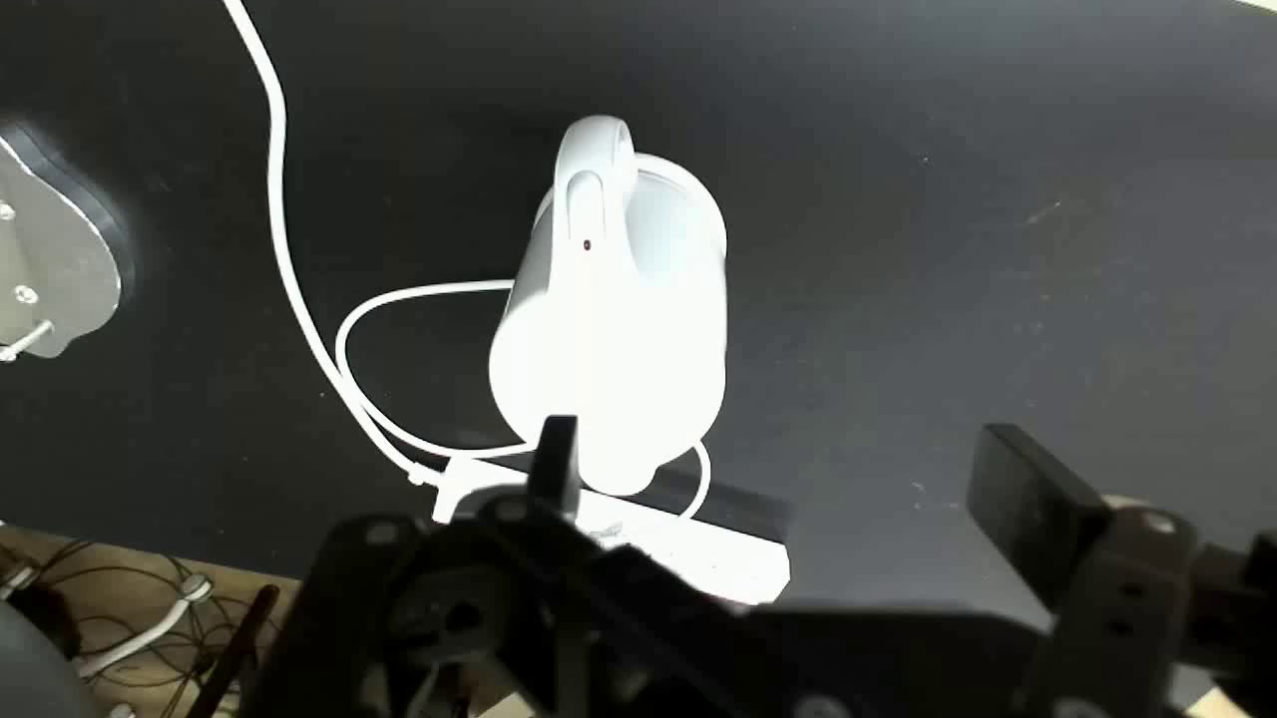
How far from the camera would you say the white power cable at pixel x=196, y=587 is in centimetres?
around 193 cm
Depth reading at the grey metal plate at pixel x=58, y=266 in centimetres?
around 54 cm
